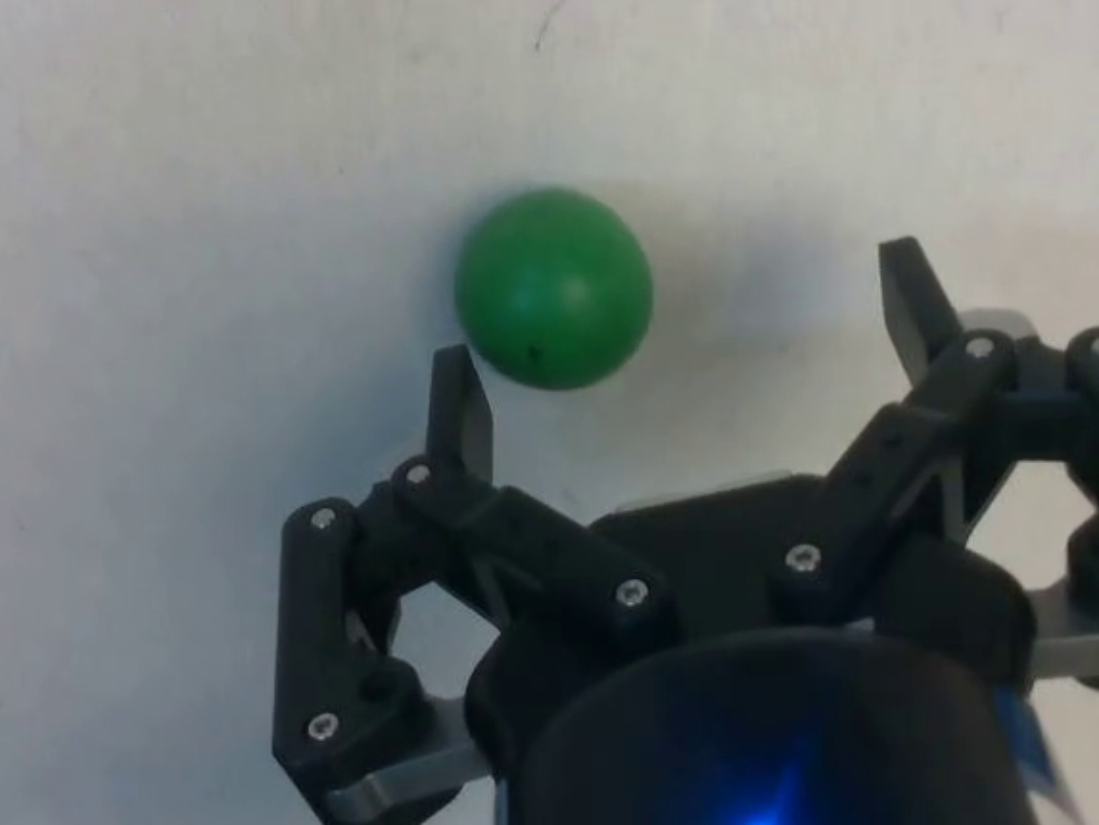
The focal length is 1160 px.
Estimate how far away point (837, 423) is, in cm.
31.0
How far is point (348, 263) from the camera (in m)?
0.276
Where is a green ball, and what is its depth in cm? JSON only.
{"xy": [555, 277], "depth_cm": 23.9}
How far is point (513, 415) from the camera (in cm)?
30.6
